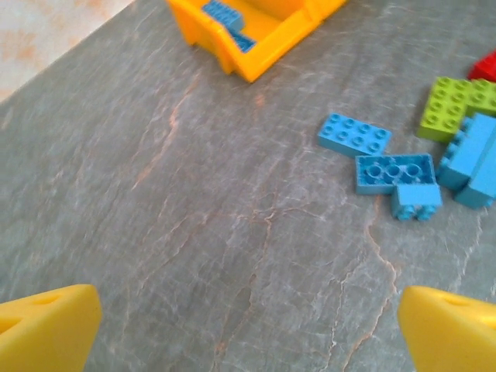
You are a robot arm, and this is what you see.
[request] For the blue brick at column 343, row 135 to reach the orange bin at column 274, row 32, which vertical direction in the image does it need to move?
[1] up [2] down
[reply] 1
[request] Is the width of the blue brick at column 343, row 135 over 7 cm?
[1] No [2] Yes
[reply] 1
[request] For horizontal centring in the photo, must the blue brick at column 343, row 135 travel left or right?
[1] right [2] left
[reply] 2
